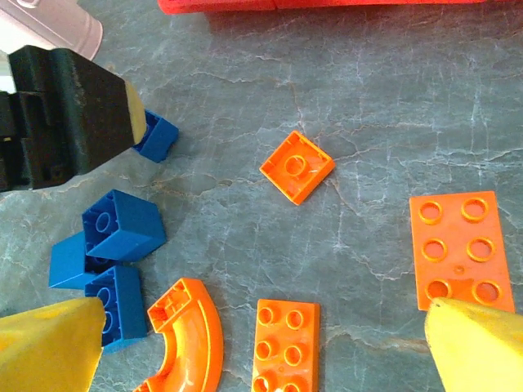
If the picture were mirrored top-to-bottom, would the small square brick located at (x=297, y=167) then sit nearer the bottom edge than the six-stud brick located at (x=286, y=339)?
yes
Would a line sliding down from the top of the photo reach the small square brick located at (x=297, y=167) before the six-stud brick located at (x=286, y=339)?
yes
